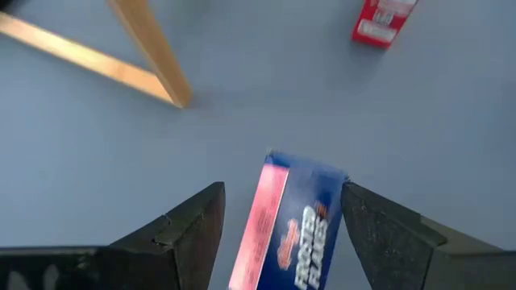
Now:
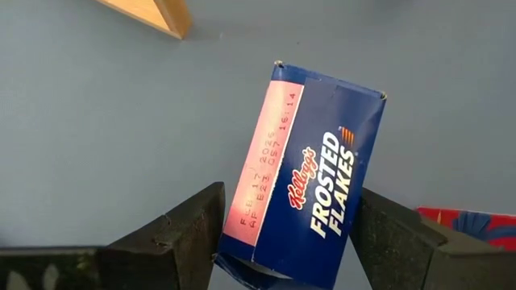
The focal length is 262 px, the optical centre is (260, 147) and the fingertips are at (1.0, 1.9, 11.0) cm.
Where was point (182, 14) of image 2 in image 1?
[183, 88]
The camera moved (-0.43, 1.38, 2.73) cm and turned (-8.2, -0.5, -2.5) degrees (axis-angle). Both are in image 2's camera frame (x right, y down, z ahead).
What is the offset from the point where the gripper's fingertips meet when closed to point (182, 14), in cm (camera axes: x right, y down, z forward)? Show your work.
Match in image 1: (183, 88)
Lens distortion: small
With the camera's turn undone = (183, 88) rotated by (8.2, 0.5, 2.5) degrees = (186, 44)
Shift in y = 44 - 14 = 30 px
Pixels from centre = 44 - 147 = -103 px
Depth = (focal length * move down - pixels from centre * move ahead) / shift = (262 * 1.38 - (-103) * 2.73) / 30 = (361.56 - (-281.19)) / 30 = 642.75 / 30 = 21.4 cm
Right of the camera = (x - centre x) * depth / focal length = (182 - 260) * 21.4 / 262 = -6.4 cm
Down from the camera = (y - centre y) * depth / focal length = (14 - 147) * 21.4 / 262 = -10.9 cm
From the fingertips = (right, down, depth) - fingertips = (-6.4, -10.9, 21.4) - (1.0, 1.9, 11.0) = (-7.4, -12.8, 10.4) cm
Is that point where the fingertips would close? no
